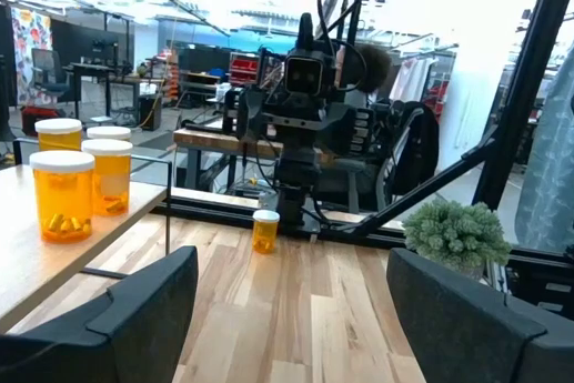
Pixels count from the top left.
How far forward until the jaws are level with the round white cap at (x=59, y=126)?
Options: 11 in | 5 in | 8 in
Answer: 11 in
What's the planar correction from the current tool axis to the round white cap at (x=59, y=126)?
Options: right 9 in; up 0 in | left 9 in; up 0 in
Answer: left 9 in; up 0 in
